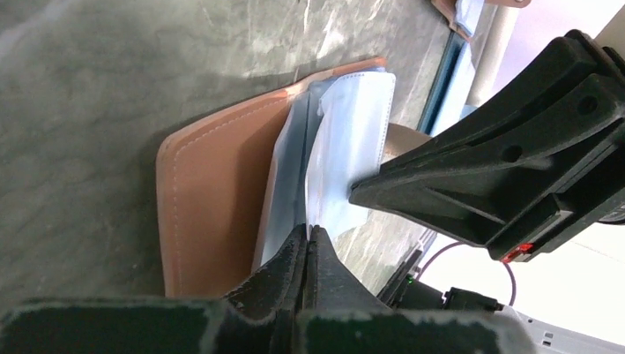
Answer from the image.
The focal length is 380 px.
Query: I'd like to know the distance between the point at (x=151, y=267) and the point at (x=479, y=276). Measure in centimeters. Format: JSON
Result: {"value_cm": 79.5}
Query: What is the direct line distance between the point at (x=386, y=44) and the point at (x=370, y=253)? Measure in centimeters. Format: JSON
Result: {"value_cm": 20.8}
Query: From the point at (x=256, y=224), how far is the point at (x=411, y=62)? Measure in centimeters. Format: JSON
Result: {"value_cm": 17.1}
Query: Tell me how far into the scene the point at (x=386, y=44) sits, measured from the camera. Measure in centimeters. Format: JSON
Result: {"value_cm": 21.4}
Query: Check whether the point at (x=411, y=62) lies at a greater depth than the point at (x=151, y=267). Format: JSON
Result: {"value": true}
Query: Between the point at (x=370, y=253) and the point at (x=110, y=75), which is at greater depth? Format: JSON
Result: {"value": "point at (x=370, y=253)"}
